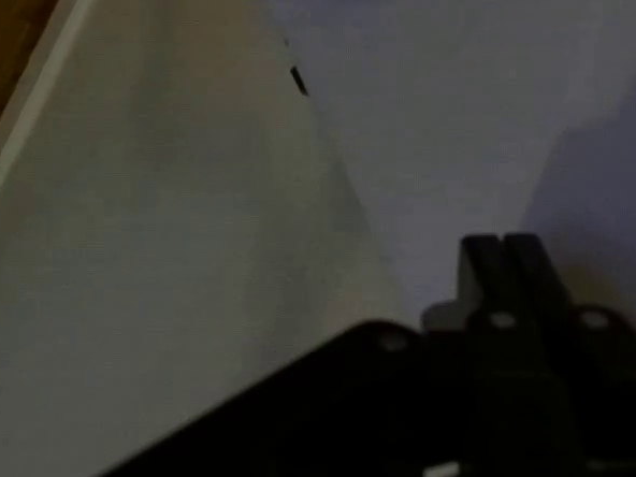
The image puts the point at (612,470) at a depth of 3.7 inches.
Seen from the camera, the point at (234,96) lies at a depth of 25.5 inches.
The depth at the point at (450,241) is 8.7 inches.
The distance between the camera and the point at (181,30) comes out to 31.0 inches.
